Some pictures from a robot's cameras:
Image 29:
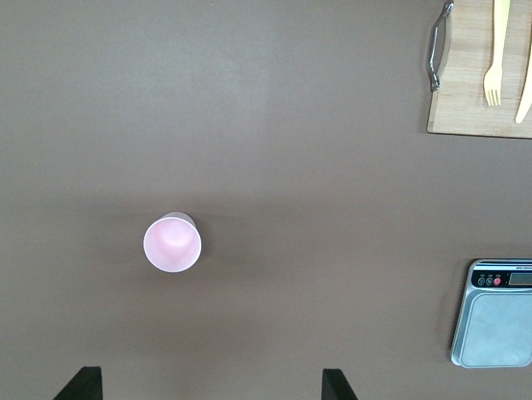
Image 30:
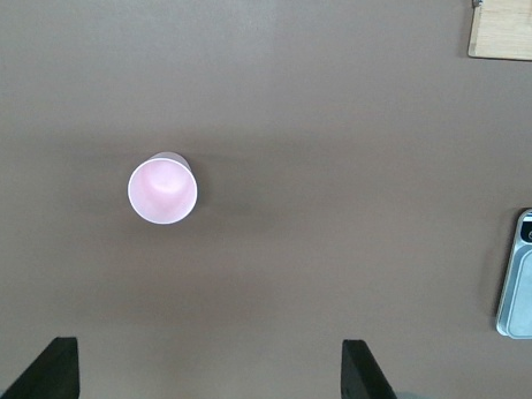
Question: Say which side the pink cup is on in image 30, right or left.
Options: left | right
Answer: left

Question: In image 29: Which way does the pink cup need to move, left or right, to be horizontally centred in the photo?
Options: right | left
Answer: right

